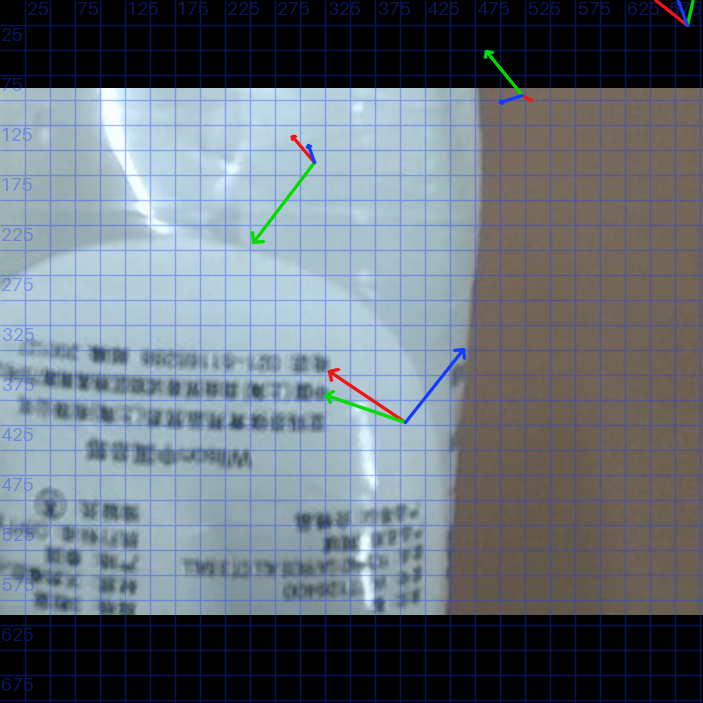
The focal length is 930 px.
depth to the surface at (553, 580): 0.26 meters
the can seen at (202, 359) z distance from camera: 0.10 meters
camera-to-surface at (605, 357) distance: 0.25 meters
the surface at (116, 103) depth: 0.10 meters
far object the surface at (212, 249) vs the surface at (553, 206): the surface at (553, 206)
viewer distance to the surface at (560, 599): 0.26 meters
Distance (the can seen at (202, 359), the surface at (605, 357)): 0.18 meters
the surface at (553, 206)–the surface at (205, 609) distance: 0.18 meters
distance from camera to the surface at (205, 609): 0.10 meters
